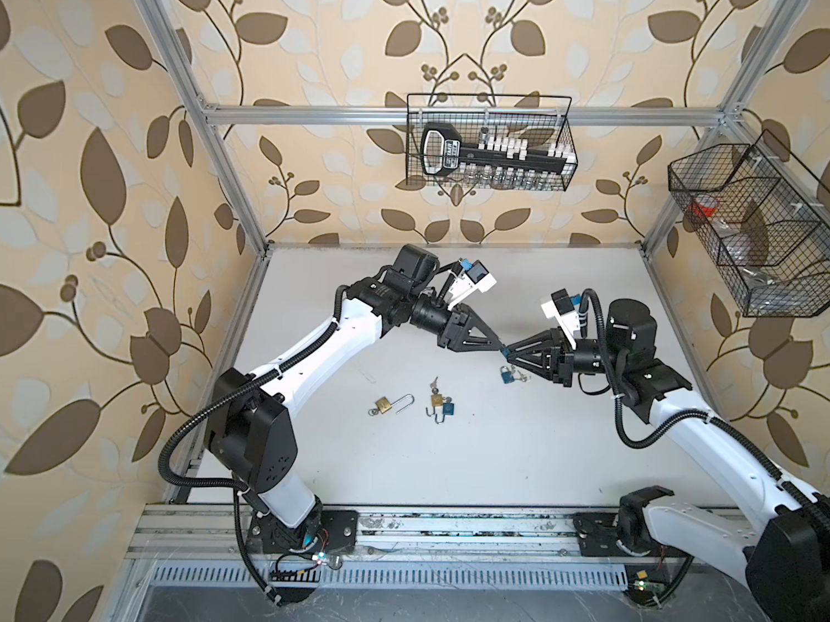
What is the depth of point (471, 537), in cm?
76.1
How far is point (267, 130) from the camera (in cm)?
98.6
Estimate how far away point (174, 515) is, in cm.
78.6
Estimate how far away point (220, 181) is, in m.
1.061
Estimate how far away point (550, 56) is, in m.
0.855
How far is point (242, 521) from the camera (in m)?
0.776
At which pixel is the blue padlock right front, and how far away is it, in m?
(506, 377), 0.953 m
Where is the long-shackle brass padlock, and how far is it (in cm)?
(383, 404), 91.0 cm
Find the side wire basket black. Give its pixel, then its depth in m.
(784, 247), 0.740 m
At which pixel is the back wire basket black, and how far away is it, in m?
(541, 120), 0.925 m
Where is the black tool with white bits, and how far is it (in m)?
(444, 153), 0.863 m
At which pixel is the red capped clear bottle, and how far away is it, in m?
(704, 205), 0.891 m
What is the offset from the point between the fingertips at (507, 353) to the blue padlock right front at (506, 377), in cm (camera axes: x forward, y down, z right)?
25.1, 9.7, 4.6
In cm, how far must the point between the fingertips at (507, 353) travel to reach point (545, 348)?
7.1
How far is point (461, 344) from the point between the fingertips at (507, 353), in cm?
9.4
